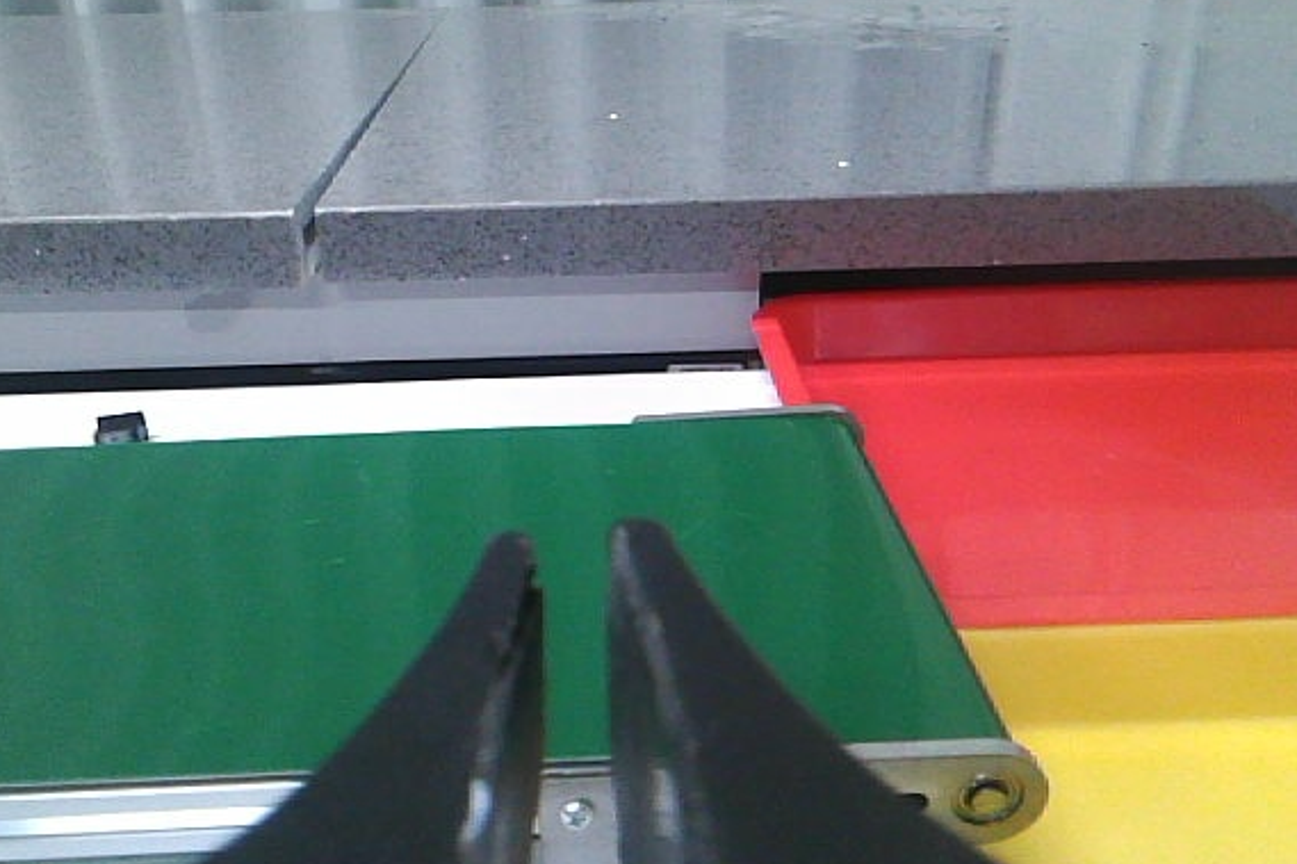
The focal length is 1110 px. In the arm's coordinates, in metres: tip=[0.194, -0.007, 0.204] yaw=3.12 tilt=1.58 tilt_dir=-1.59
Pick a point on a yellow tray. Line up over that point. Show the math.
Yellow tray: pixel (1163, 730)
Going straight down, the gripper lands at: (588, 611)
Error right in the picture ~ 0.151 m
Error up in the picture ~ 0.168 m (measured parallel to the ground, though from here the point appears below the landing spot)
Picture right, in the arm's axes = (cos(yaw), sin(yaw)) = (cos(3.12), sin(3.12)) = (-1.000, 0.022)
Picture up, in the arm's axes = (-sin(yaw), cos(yaw)) = (-0.022, -1.000)
Move = error right * picture right + error up * picture up = 0.151 * (-1.000, 0.022) + 0.168 * (-0.022, -1.000) = (-0.155, -0.165) m
Goal = tip + move = (0.194, -0.007) + (-0.155, -0.165) = (0.039, -0.172) m
Distance to move = sqrt((-0.155)**2 + (-0.165)**2) = 0.226 m
Already lined up (within 0.02 m)? 0.226 >= 0.02, so no
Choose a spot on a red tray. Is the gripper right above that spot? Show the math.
Red tray: pixel (1088, 447)
Going straight down, the gripper lands at: (588, 611)
Error right in the picture ~ 0.198 m
Error up in the picture ~ 0.325 m
Picture right, in the arm's axes = (cos(yaw), sin(yaw)) = (cos(3.12), sin(3.12)) = (-1.000, 0.022)
Picture up, in the arm's axes = (-sin(yaw), cos(yaw)) = (-0.022, -1.000)
Move = error right * picture right + error up * picture up = 0.198 * (-1.000, 0.022) + 0.325 * (-0.022, -1.000) = (-0.205, -0.321) m
Goal = tip + move = (0.194, -0.007) + (-0.205, -0.321) = (-0.011, -0.328) m
Distance to move = sqrt((-0.205)**2 + (-0.321)**2) = 0.381 m
Lined up (within 0.02 m)? 0.381 >= 0.02, so no
